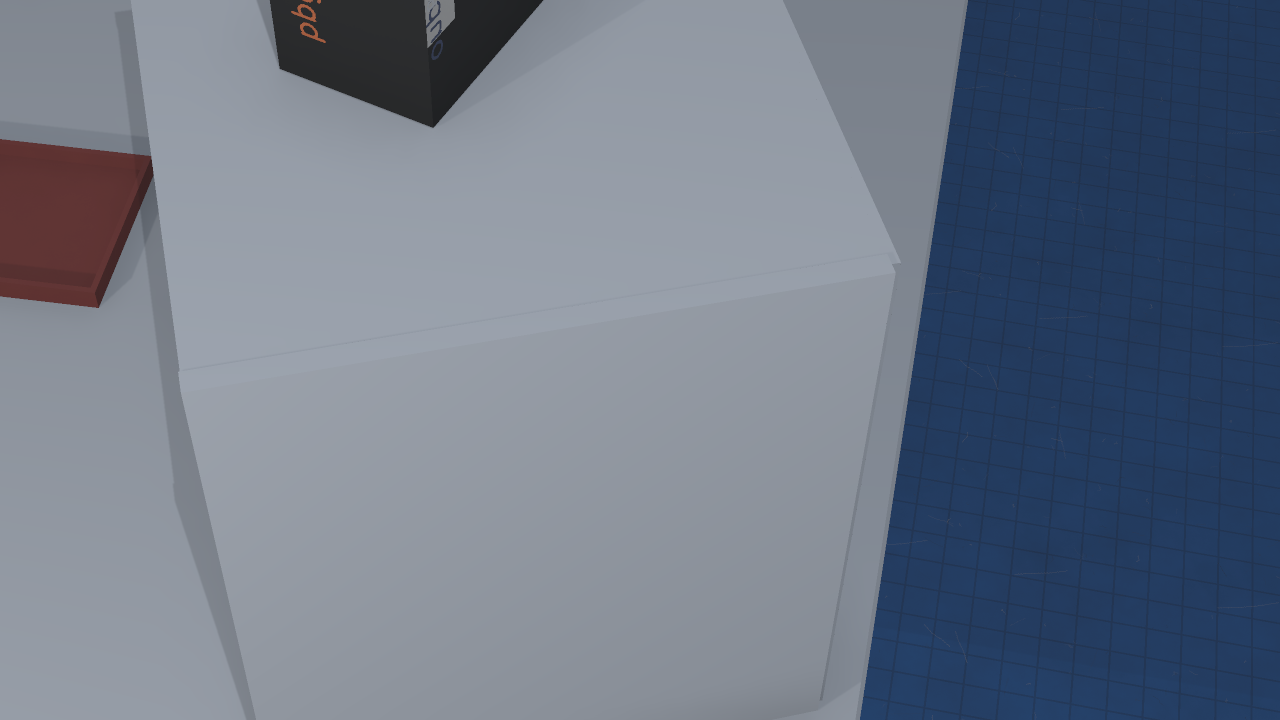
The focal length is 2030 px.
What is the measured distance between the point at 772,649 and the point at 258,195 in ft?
0.981

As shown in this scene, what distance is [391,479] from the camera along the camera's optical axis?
0.700 m

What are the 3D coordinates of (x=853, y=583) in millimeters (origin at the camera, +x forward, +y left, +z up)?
(944, -99, -104)

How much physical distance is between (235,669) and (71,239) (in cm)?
28.6

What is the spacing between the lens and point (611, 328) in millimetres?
668

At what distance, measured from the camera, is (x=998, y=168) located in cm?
208.2

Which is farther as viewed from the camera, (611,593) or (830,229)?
(611,593)

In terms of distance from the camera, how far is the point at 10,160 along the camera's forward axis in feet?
3.631

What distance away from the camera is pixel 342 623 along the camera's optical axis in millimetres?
759

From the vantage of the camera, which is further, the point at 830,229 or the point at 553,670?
the point at 553,670

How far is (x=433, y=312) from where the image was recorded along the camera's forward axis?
26.24 inches

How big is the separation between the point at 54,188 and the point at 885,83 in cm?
46.9

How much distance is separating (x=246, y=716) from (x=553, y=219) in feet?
1.038

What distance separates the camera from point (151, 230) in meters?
1.080

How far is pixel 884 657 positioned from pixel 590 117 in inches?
41.22

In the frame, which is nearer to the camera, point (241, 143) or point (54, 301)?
point (241, 143)

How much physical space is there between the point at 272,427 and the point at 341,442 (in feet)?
0.084

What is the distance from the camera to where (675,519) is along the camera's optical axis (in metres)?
0.761

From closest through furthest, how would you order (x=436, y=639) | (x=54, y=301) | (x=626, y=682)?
1. (x=436, y=639)
2. (x=626, y=682)
3. (x=54, y=301)

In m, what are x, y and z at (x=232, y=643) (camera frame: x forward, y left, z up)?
(0.914, 0.184, -0.128)

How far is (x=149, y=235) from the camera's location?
3.534 feet

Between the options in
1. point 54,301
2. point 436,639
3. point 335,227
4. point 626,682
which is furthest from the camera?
point 54,301

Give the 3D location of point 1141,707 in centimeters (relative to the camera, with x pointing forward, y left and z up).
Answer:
(167.1, -41.3, -28.7)
